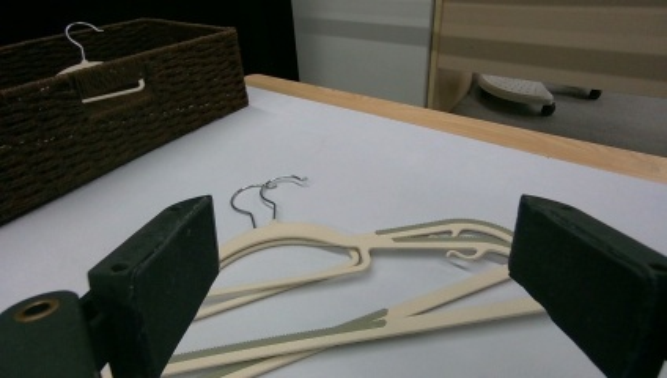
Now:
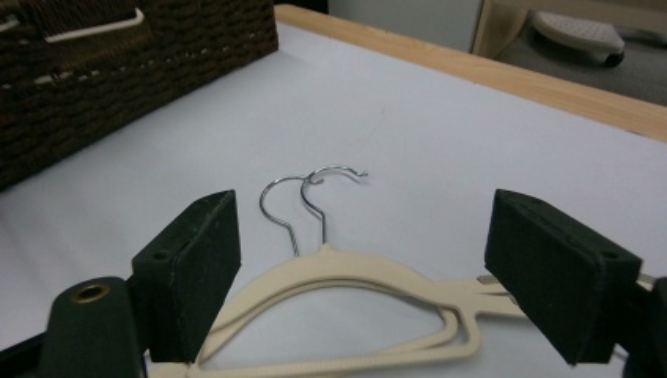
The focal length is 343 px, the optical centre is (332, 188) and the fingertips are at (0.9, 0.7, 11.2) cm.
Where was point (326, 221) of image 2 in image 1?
[276, 209]
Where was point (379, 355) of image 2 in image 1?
[305, 277]
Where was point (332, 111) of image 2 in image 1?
[286, 142]
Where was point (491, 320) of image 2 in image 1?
[383, 254]
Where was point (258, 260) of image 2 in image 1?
[228, 233]
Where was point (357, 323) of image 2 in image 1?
[293, 263]
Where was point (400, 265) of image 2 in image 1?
[324, 228]
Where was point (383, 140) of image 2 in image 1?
[321, 159]
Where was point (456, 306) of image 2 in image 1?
[357, 246]
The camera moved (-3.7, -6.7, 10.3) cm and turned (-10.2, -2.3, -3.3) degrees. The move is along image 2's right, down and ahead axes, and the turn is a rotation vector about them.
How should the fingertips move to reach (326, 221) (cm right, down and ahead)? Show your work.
Same point in image 1: (276, 209)
Lens distortion: small
With the camera's turn undone = (276, 209) rotated by (10.2, 2.3, 3.3) degrees = (290, 145)
Disparity in y = 145 - 221 = -76 px
Pixels from centre = 145 - 188 = -43 px
Depth = (focal length * move down - pixels from centre * move ahead) / disparity = (343 * (-6.7) - (-43) * 10.3) / (-76) = (-2298.1 - (-442.9)) / (-76) = -1855.2 / (-76) = 24.4 cm
Right of the camera = (x - centre x) * depth / focal length = (326 - 332) * 24.4 / 343 = -0.4 cm
Down from the camera = (y - centre y) * depth / focal length = (221 - 188) * 24.4 / 343 = 2.3 cm
From the fingertips = (right, down, depth) - fingertips = (-0.4, 2.3, 24.4) - (0.9, 0.7, 11.2) = (-1.3, 1.6, 13.2) cm
Between the fingers? no
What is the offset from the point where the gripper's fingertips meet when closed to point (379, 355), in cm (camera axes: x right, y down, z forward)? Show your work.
Same point in image 1: (305, 277)
Lens distortion: small
With the camera's turn undone = (305, 277) rotated by (10.2, 2.3, 3.3) degrees = (316, 213)
Disparity in y = 213 - 355 = -142 px
Pixels from centre = 213 - 188 = 25 px
Depth = (focal length * move down - pixels from centre * move ahead) / disparity = (343 * (-6.7) - 25 * 10.3) / (-142) = (-2298.1 - 257.5) / (-142) = -2555.6 / (-142) = 18.0 cm
Right of the camera = (x - centre x) * depth / focal length = (379 - 332) * 18.0 / 343 = 2.5 cm
Down from the camera = (y - centre y) * depth / focal length = (355 - 188) * 18.0 / 343 = 8.8 cm
From the fingertips = (right, down, depth) - fingertips = (2.5, 8.8, 18.0) - (0.9, 0.7, 11.2) = (1.6, 8.1, 6.8) cm
Between the fingers? no
